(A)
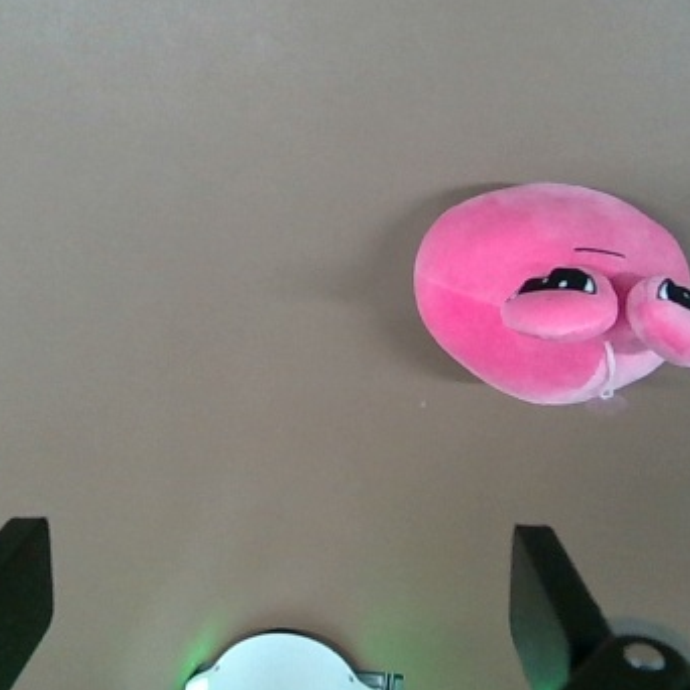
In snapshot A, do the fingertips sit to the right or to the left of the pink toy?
left
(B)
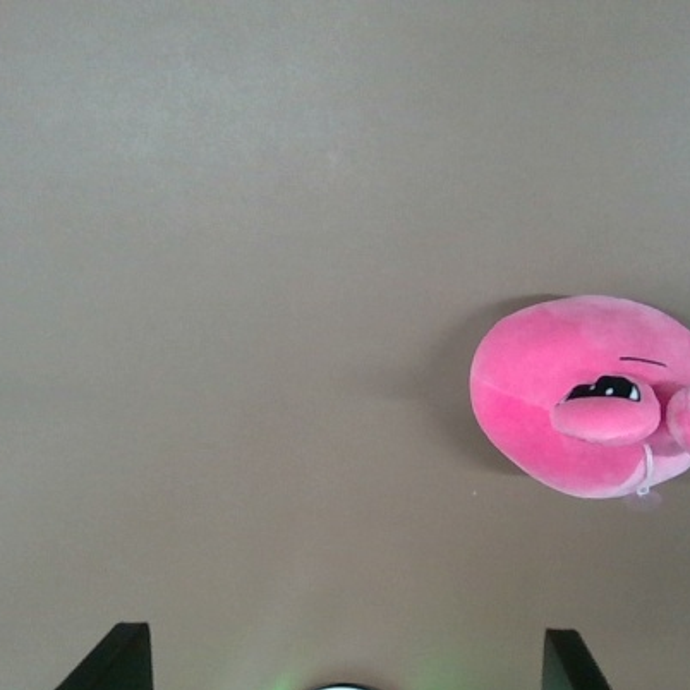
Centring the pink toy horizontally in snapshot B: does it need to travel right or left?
left
